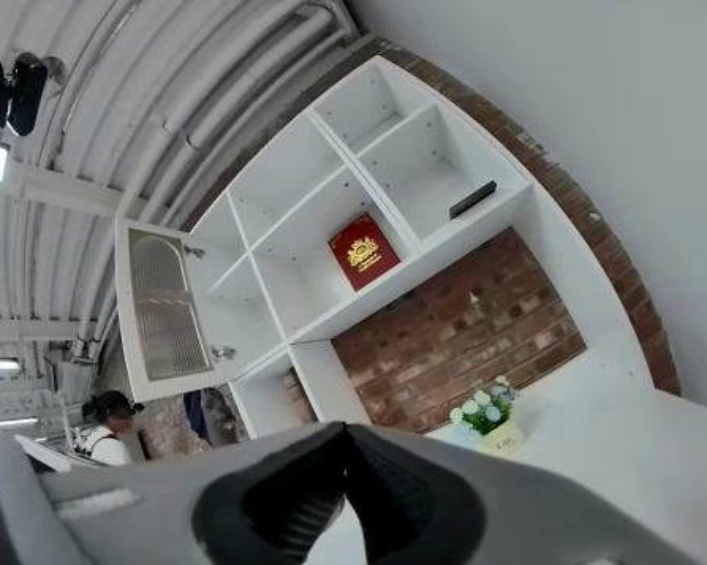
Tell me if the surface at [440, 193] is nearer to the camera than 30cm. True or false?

false

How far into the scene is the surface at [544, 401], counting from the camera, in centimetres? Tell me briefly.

Roughly 54.4cm from the viewpoint.

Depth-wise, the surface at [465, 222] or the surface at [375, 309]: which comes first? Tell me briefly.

Going with the surface at [465, 222].

